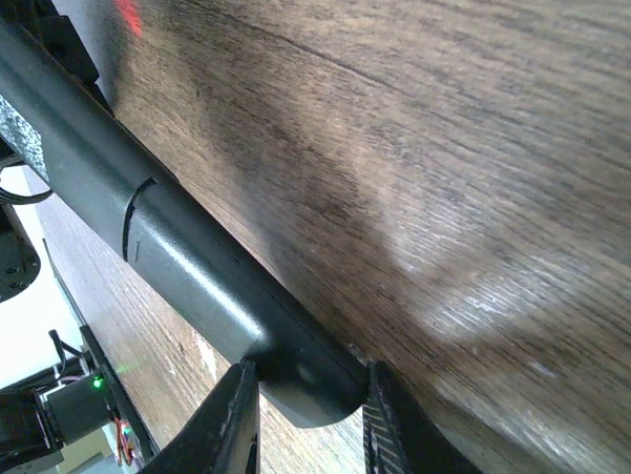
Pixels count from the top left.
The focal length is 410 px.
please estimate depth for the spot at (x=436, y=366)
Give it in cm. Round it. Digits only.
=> 8
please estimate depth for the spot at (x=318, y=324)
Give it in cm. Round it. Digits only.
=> 9
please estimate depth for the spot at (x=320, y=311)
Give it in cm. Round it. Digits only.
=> 11
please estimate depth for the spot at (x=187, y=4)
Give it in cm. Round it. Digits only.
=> 11
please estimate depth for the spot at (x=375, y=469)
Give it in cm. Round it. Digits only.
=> 8
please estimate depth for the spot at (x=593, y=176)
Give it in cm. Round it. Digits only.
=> 5
